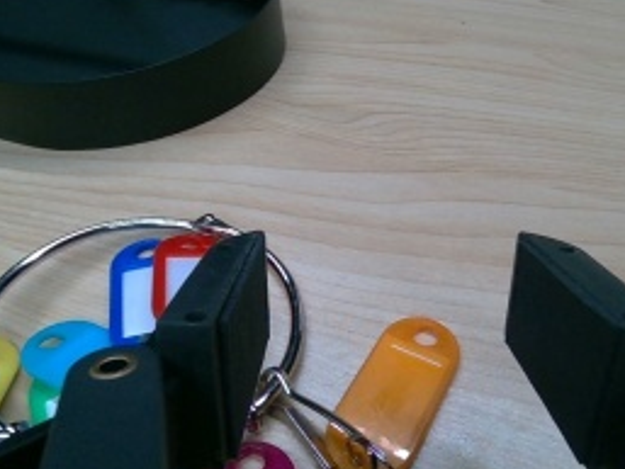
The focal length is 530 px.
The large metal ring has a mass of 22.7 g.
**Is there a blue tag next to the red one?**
Yes, a blue tag sits right beside the red one.

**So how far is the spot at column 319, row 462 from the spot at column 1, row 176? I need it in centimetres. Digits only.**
16.9

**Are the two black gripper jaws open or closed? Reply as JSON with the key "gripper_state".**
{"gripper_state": "open"}

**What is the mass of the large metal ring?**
The large metal ring has a mass of 22.7 g.

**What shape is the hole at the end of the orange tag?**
The hole in the orange tag is a rounded oval.

